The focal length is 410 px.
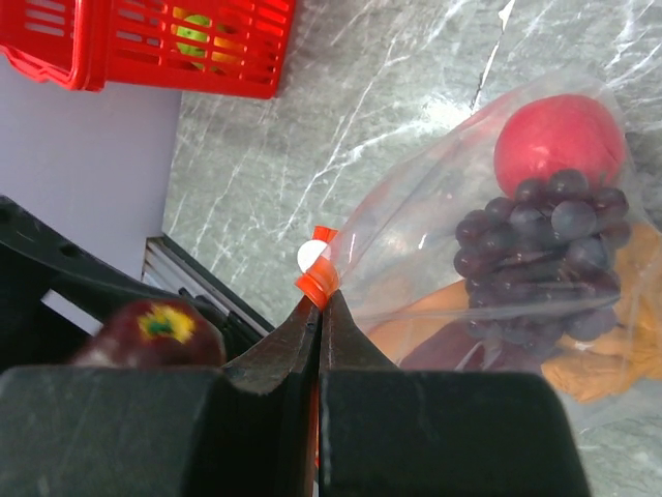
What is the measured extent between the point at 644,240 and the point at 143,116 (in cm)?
70.5

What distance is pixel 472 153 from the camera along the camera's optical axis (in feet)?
1.194

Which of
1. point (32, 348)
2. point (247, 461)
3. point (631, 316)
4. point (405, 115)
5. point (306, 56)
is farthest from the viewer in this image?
point (306, 56)

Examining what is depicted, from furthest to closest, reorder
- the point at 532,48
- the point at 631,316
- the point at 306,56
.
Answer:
the point at 306,56, the point at 532,48, the point at 631,316

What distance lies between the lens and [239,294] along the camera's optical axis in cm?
60.9

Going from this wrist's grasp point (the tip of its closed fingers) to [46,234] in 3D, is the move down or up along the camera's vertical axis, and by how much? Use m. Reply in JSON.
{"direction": "up", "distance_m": 0.024}

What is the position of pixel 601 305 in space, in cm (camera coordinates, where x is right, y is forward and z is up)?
(16.6, 25.4, -3.7)

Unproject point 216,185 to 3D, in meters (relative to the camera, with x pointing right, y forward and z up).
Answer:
(-0.188, 0.628, 0.094)

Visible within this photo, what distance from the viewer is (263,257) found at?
1.860ft

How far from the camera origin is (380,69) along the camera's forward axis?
423 millimetres

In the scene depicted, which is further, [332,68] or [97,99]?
[97,99]

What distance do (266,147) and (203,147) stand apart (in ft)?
0.506

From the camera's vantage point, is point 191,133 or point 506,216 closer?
point 506,216

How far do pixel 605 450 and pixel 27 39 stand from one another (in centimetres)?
76.8

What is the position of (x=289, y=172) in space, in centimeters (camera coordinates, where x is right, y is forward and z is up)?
(-6.3, 52.2, 9.5)

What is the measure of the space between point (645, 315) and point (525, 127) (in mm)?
145

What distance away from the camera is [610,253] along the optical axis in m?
0.255

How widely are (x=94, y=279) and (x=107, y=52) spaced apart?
0.246 metres

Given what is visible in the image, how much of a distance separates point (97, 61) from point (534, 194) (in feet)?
1.172

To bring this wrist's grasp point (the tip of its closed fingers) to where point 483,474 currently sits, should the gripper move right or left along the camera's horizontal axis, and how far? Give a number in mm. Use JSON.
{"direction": "right", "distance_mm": 16}

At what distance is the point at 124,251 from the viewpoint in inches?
29.81

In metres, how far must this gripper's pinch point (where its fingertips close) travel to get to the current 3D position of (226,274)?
0.508

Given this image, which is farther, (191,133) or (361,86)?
(191,133)

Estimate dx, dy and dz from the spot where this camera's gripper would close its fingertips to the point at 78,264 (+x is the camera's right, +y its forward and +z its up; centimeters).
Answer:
(-12.0, 4.4, 1.0)

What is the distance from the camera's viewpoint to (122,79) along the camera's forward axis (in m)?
0.364

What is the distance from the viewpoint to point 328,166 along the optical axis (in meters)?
0.478

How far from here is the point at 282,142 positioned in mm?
525
